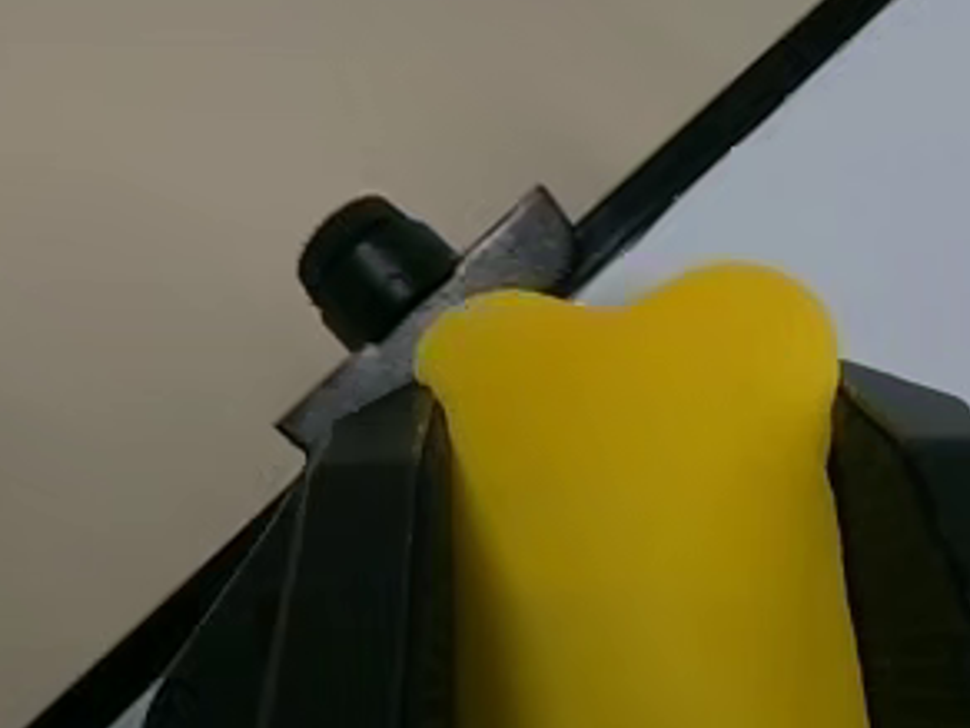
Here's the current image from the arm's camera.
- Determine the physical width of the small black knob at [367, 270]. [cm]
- 1.3 cm
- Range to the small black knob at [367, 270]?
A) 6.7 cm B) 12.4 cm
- B)
